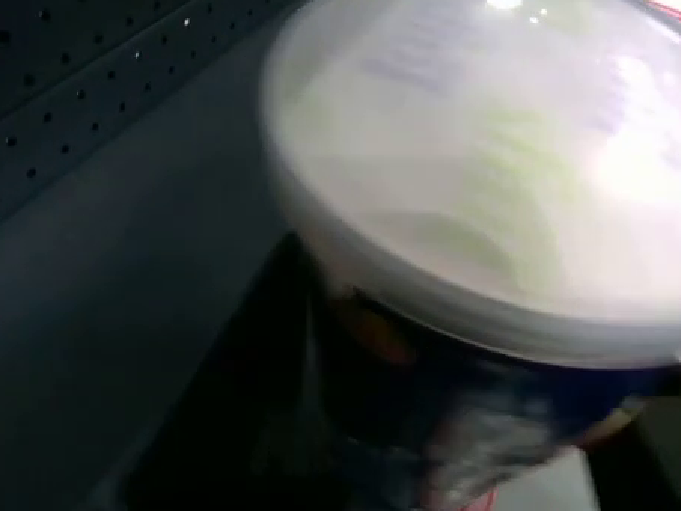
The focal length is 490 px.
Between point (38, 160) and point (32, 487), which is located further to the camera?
point (38, 160)

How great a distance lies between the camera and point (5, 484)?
231mm

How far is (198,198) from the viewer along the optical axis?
336 millimetres

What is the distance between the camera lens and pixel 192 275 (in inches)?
11.70

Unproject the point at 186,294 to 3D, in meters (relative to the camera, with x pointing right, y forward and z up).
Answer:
(-0.086, 0.288, -0.022)

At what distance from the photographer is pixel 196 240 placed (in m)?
0.312

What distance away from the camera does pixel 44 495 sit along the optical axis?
22.8 centimetres

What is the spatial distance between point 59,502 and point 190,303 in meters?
0.107

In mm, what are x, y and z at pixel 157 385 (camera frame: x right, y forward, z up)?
(-91, 257, -65)

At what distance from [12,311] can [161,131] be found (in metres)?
0.159

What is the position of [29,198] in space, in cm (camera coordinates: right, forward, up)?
(-19.2, 32.9, 3.5)

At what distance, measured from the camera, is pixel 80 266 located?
301 millimetres

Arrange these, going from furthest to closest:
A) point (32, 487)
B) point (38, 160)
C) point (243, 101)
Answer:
point (243, 101) → point (38, 160) → point (32, 487)

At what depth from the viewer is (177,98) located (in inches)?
15.81

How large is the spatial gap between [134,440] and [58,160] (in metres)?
0.197

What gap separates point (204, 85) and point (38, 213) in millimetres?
161

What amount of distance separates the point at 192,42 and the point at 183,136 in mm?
90

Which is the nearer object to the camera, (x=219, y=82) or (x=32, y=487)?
(x=32, y=487)

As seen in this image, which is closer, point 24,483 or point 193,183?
point 24,483

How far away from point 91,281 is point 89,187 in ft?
0.251

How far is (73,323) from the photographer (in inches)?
10.97

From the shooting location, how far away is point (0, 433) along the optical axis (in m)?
0.244

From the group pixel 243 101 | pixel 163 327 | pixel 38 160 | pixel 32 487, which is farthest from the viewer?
pixel 243 101
